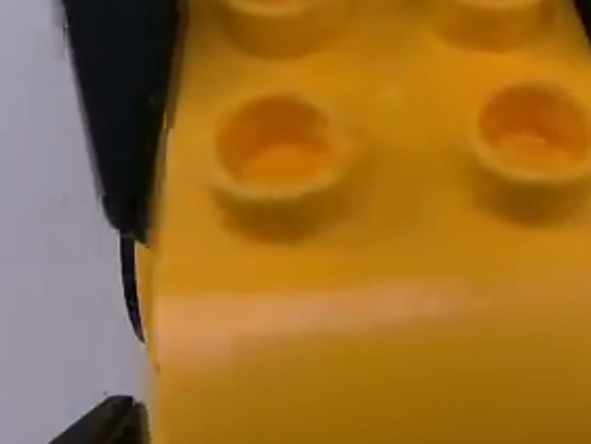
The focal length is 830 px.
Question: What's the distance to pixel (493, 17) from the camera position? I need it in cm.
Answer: 6.4cm

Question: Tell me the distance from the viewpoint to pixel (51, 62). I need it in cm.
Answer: 15.8cm

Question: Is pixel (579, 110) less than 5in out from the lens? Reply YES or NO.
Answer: YES

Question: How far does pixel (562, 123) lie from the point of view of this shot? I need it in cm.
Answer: 6.0cm

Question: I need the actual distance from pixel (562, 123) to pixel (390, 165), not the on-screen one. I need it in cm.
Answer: 1.3cm

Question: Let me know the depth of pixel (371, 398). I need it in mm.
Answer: 54mm

